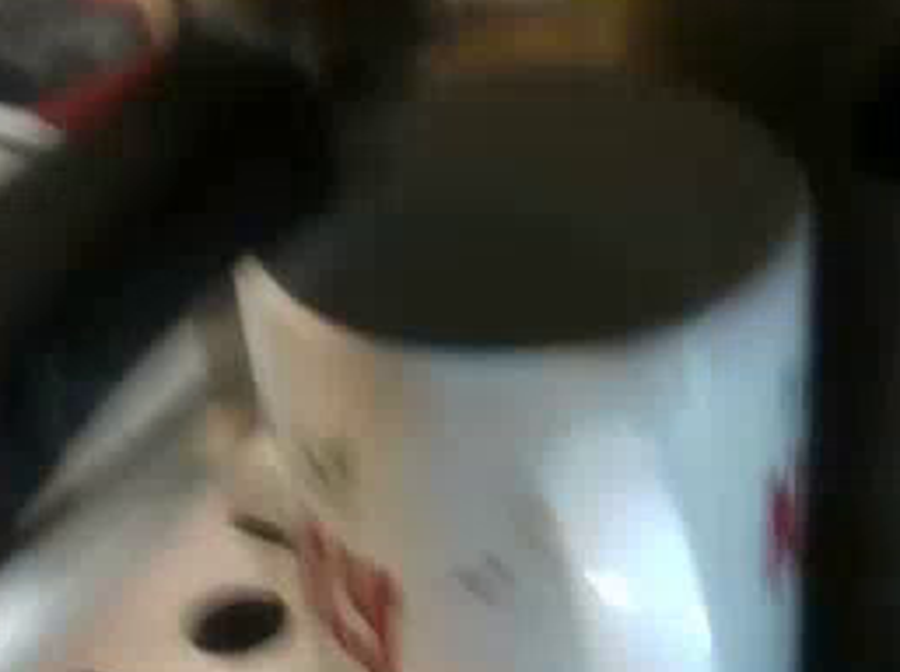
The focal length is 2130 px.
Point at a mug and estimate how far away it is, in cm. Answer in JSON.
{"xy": [534, 355], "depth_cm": 25.9}
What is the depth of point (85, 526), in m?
0.414
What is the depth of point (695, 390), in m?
0.271
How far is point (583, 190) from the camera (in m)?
0.283
